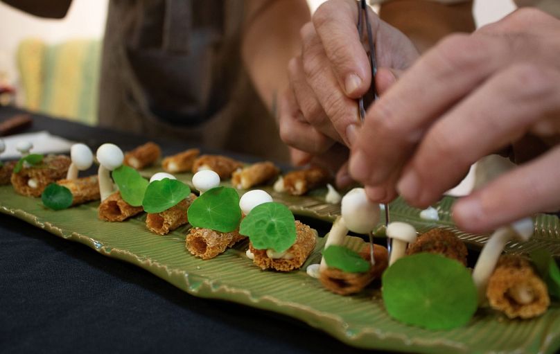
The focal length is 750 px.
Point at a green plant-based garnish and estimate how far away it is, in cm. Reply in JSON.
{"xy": [430, 291], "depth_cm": 33.0}
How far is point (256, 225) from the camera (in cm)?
38.5
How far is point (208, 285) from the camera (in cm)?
35.4
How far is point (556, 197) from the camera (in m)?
0.310
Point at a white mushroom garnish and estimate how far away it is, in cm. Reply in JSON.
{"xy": [496, 250], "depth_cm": 34.1}
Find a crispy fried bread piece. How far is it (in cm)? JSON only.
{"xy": [355, 278], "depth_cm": 35.0}
